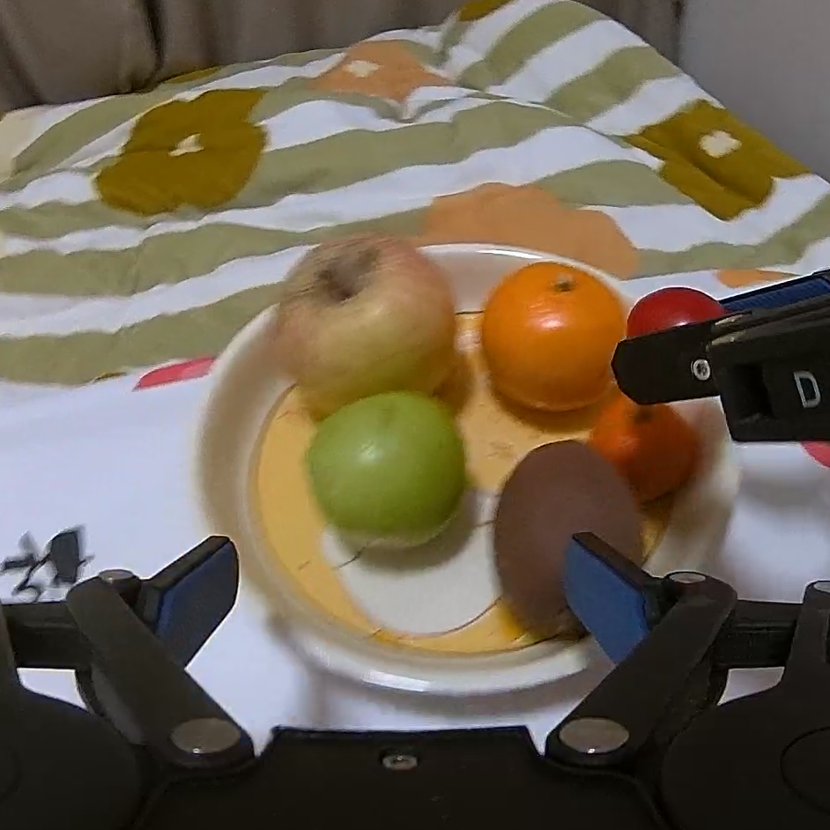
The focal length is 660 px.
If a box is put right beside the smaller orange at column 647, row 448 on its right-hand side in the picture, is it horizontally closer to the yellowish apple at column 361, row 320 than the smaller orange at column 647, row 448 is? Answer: no
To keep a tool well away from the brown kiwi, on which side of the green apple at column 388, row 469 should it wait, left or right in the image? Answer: left
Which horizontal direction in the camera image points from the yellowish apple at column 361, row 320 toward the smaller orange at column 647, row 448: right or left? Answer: right
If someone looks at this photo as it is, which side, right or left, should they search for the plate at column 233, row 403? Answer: left
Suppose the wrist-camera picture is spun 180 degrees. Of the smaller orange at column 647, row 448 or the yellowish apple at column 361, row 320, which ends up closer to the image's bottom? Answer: the yellowish apple
